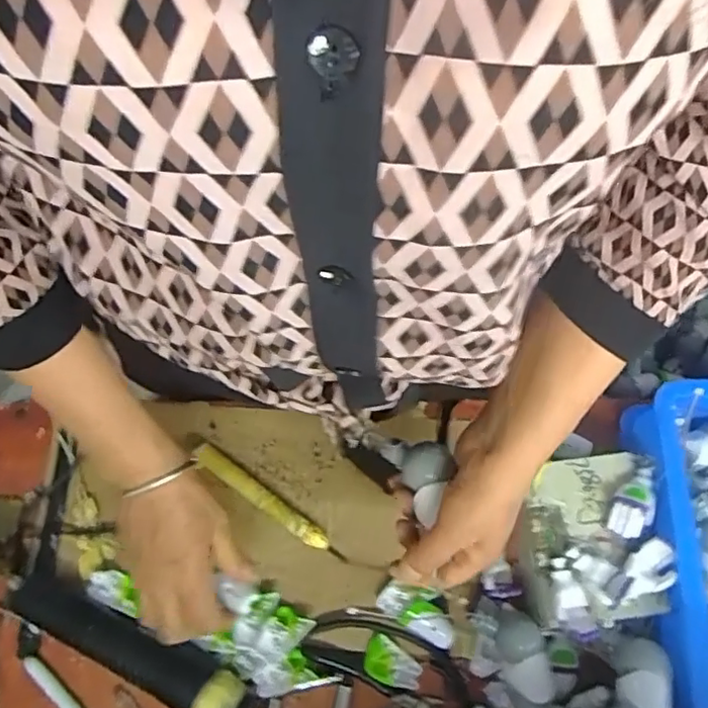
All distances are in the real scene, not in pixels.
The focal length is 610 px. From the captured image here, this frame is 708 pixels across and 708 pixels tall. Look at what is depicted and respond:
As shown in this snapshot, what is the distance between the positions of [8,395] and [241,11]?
76.6 centimetres

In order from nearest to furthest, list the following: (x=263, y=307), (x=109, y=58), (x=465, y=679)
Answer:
(x=109, y=58) < (x=263, y=307) < (x=465, y=679)

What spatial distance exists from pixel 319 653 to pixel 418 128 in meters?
0.44

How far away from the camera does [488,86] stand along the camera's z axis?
131mm

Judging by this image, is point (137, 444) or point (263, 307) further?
point (137, 444)

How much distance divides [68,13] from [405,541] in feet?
1.19

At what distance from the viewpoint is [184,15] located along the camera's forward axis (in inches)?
4.76

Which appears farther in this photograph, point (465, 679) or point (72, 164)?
point (465, 679)

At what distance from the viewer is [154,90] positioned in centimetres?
13.0

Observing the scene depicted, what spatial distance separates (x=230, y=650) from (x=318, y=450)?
0.17m

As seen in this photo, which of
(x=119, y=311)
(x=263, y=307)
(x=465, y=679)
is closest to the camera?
(x=263, y=307)

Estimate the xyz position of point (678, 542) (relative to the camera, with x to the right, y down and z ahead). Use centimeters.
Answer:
(23.6, 13.8, 43.9)

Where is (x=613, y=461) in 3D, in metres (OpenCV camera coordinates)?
(0.206, 0.086, 0.480)

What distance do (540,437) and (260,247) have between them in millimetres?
238

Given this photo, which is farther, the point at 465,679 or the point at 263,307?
the point at 465,679

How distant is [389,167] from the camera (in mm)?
150

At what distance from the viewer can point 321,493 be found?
50.9 cm

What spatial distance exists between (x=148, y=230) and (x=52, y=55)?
0.185ft

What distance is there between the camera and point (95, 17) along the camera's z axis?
0.386 ft

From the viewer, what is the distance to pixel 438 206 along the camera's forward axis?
155 millimetres

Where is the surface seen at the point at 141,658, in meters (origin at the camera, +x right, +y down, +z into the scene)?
(-0.165, 0.237, 0.465)

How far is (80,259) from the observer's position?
0.842 feet

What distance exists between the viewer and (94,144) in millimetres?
143
